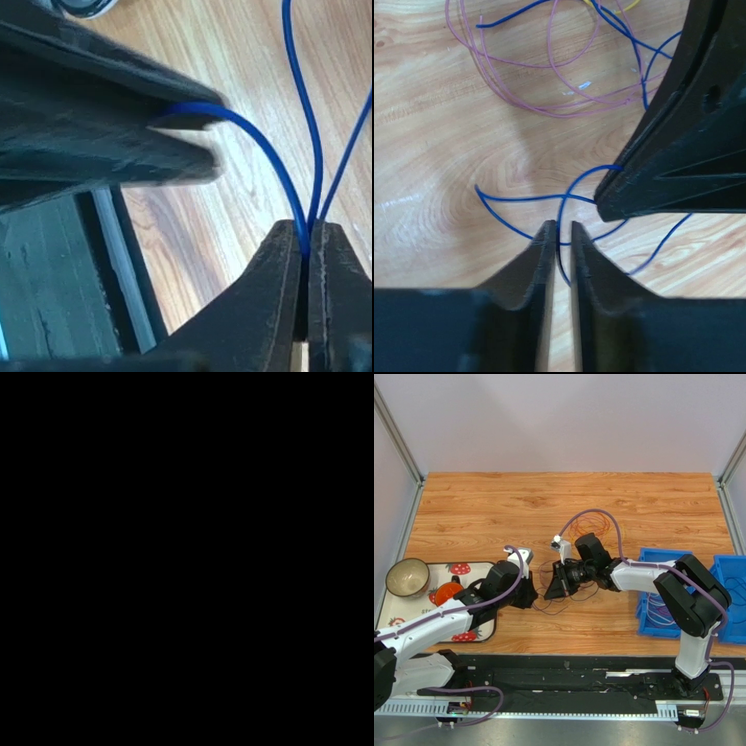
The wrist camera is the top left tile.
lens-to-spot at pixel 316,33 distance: 21.1 cm
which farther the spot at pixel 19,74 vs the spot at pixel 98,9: The spot at pixel 98,9
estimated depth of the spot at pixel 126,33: 30.4 cm
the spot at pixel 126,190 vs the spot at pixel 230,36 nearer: The spot at pixel 230,36
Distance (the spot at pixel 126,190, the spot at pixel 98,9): 8.0 cm
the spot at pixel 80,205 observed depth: 35.1 cm
